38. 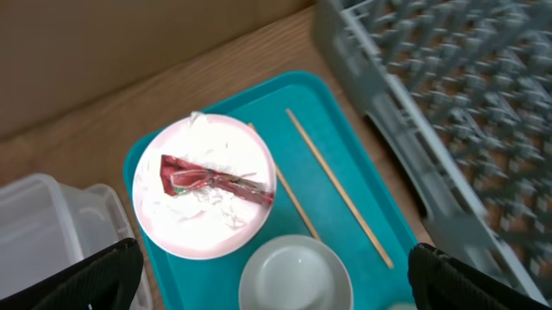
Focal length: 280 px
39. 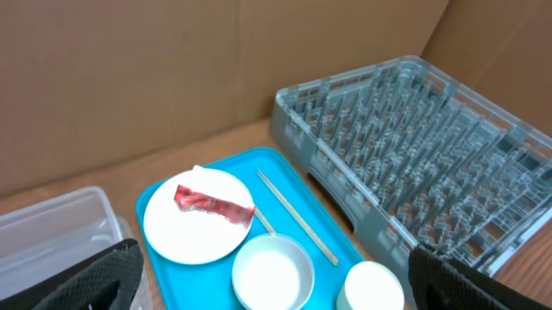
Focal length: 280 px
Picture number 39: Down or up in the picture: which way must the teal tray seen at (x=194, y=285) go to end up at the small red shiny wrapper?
up

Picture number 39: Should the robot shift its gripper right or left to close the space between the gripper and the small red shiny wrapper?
left

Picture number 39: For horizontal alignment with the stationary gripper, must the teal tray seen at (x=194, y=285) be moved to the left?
no

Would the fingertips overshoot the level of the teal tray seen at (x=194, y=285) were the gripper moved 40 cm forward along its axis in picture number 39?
yes

